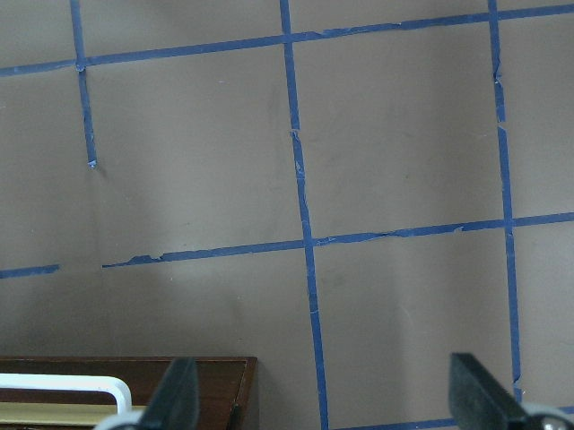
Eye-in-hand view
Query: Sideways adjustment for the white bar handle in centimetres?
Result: 23.9 cm left
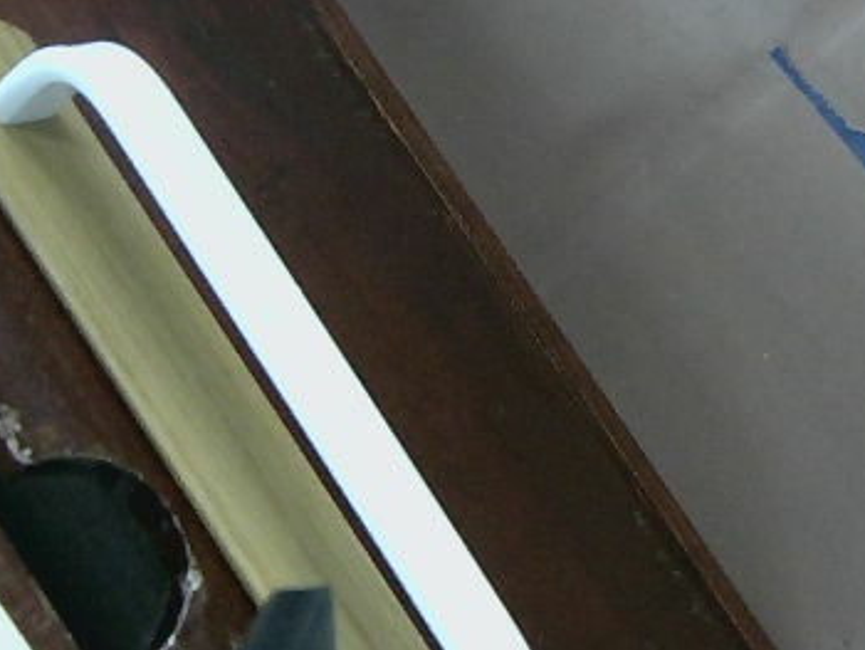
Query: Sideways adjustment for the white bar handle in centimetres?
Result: 8.0 cm left
